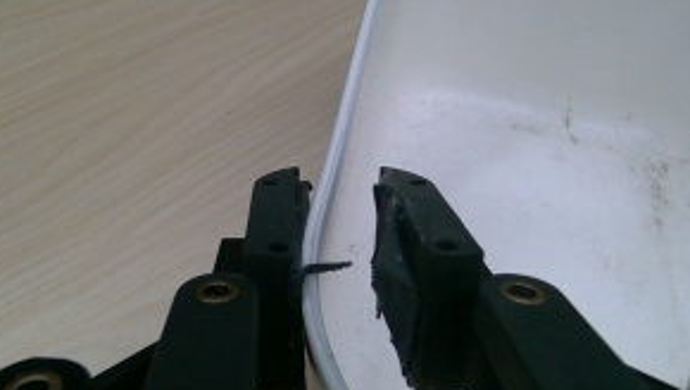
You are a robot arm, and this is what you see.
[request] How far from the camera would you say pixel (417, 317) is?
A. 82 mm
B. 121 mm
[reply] A.
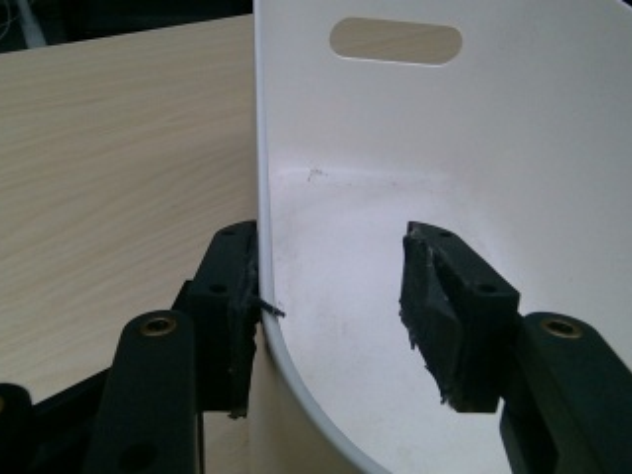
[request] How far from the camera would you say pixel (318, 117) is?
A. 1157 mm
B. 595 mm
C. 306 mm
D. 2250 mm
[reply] C.
